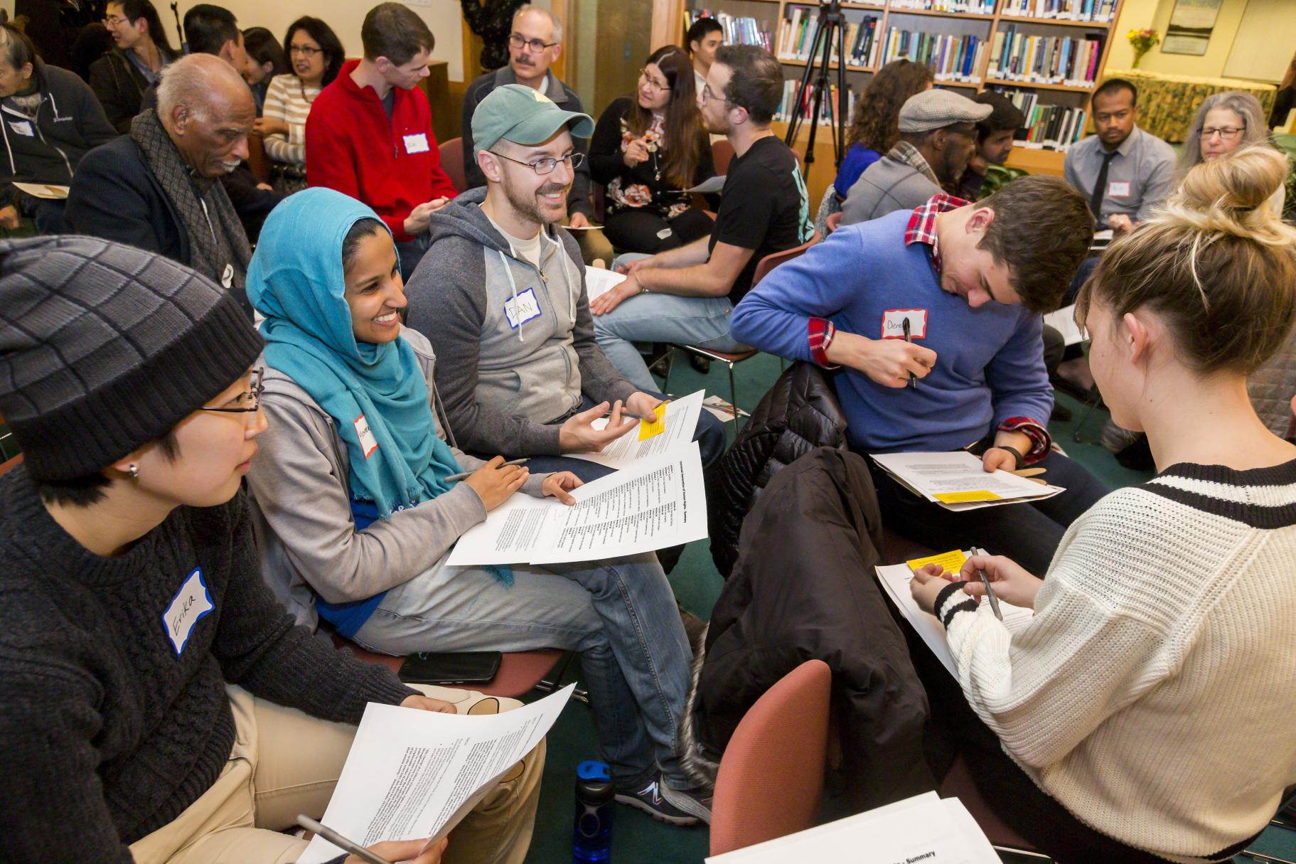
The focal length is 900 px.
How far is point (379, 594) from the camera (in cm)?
106.9
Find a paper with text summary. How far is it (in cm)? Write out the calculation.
Position in the image: (883, 838)
Opposite edges: (707, 859), (979, 828)
Apparent size = sqrt((979 - 707)**2 + (859 - 828)**2) = 274 px
Real size ~ 22.0 cm
Depth = focal length * real size / apparent size = 900 * 22.0 / 274 = 72.3 cm
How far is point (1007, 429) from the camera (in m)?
1.45
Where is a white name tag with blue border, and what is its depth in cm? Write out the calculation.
Position in the image: (187, 610)
Opposite edges: (175, 653), (201, 568)
Apparent size = sqrt((201 - 175)**2 + (653 - 568)**2) = 89 px
Real size ~ 8.2 cm
Depth = focal length * real size / apparent size = 900 * 8.2 / 89 = 82.9 cm
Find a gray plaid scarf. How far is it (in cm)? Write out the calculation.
Position in the image: (190, 204)
Opposite edges: (140, 113), (242, 288)
Apparent size = sqrt((242 - 140)**2 + (288 - 113)**2) = 203 px
Real size ~ 36.5 cm
Depth = focal length * real size / apparent size = 900 * 36.5 / 203 = 161.8 cm
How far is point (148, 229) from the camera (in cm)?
155.6
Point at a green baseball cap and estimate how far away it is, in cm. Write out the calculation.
Position in the image: (522, 118)
Opposite edges: (473, 117), (593, 121)
Apparent size = sqrt((593 - 473)**2 + (121 - 117)**2) = 120 px
Real size ~ 18.3 cm
Depth = focal length * real size / apparent size = 900 * 18.3 / 120 = 137.2 cm
